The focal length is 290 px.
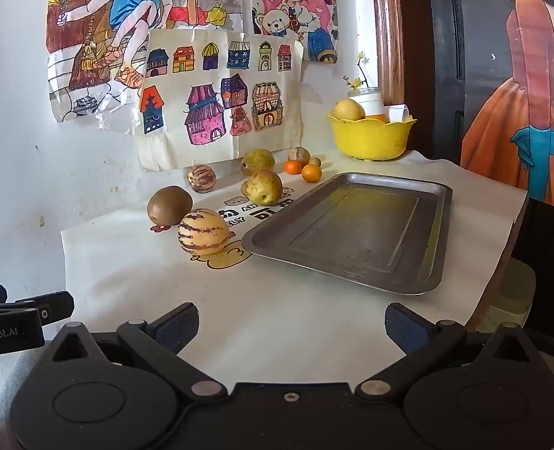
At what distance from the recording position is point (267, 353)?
0.19 metres

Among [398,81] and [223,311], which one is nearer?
[223,311]

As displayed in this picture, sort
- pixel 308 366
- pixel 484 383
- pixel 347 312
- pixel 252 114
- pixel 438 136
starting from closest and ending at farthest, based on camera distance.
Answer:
1. pixel 484 383
2. pixel 308 366
3. pixel 347 312
4. pixel 252 114
5. pixel 438 136

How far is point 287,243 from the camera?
327mm

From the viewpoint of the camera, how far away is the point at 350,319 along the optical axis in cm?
21.2

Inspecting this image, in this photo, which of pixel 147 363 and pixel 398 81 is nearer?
pixel 147 363

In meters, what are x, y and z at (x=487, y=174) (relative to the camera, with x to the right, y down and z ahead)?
(0.654, -0.167, 0.719)

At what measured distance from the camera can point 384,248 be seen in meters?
0.30

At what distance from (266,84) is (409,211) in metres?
0.39

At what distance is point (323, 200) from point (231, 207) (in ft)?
0.46

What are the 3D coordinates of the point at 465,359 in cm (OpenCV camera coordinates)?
(5.6, 4.0, 6.5)

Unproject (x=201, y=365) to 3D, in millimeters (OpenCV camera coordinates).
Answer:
(-54, 98, 182)

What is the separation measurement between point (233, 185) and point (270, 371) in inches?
15.57

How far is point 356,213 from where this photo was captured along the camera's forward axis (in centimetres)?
38.6

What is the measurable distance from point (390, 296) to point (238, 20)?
558 mm

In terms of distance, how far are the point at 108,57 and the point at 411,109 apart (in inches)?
28.57

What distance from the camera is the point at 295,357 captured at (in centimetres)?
18.3

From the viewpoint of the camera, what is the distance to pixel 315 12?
56.3cm

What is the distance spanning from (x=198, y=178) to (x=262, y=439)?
471 millimetres

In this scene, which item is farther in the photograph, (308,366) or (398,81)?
(398,81)

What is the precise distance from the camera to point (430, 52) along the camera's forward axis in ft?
2.23

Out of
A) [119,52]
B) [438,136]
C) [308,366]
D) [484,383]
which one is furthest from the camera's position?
[438,136]

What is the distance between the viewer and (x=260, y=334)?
0.676 ft
